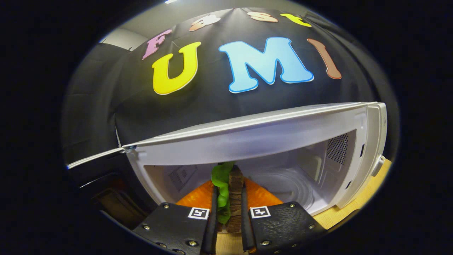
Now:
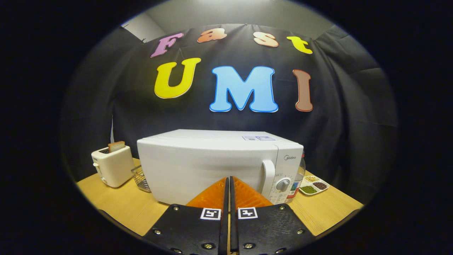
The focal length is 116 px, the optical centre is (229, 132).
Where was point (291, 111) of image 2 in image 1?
[325, 80]
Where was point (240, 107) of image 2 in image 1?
[270, 81]
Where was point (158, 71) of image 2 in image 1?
[153, 68]
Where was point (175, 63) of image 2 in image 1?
[170, 54]
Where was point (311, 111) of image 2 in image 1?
[341, 78]
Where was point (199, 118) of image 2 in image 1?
[219, 107]
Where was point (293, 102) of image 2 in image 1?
[323, 69]
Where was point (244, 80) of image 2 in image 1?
[262, 51]
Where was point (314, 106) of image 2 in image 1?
[341, 73]
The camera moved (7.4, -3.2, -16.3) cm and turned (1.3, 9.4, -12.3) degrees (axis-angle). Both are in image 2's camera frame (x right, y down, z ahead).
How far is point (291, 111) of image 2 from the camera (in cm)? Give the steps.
Match in image 1: (325, 80)
Lens distortion: too large to triangulate
Depth by eye ≈ 56.3 cm
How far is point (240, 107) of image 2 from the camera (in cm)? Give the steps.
Match in image 1: (270, 81)
Lens distortion: too large to triangulate
Depth by eye ≈ 56.1 cm
